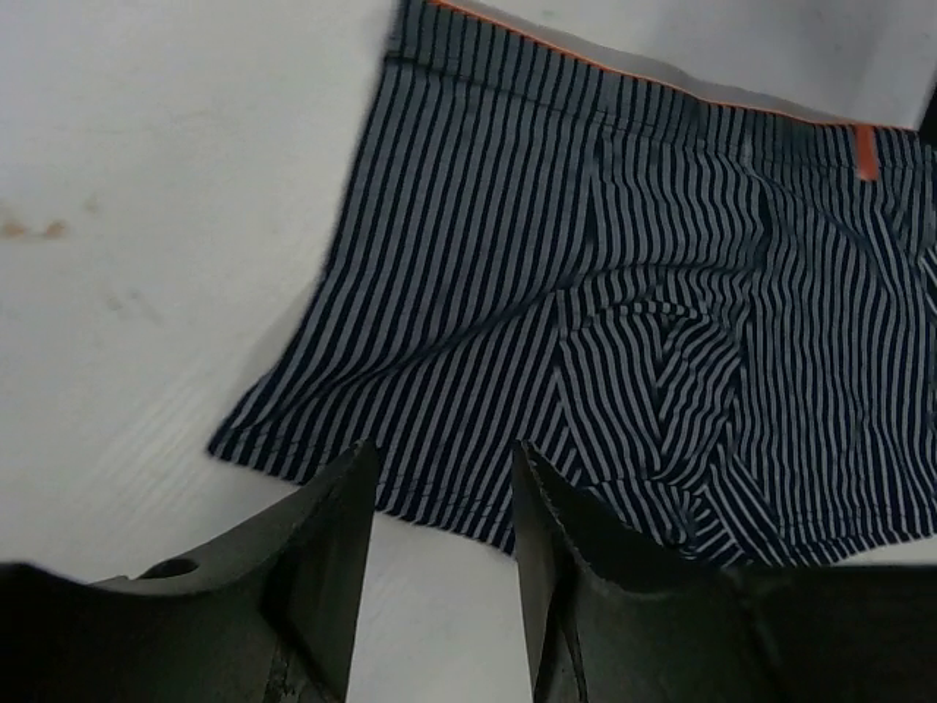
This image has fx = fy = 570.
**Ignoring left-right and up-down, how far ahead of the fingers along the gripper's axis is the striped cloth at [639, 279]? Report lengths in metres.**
Roughly 0.126 metres.

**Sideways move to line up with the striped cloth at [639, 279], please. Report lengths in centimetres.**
Maybe 8.5 centimetres right.

